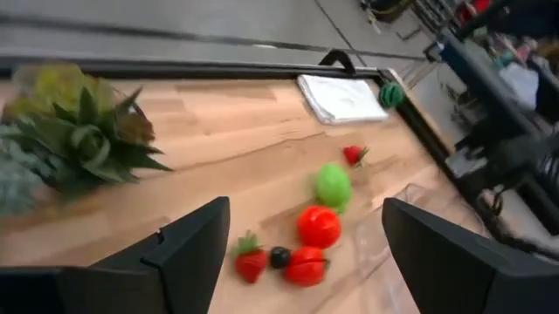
the fingertips are the origin. camera axes are x right, y down, z forward. where is the green ball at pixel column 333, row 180, in millimeters? -> (57, 7, 260)
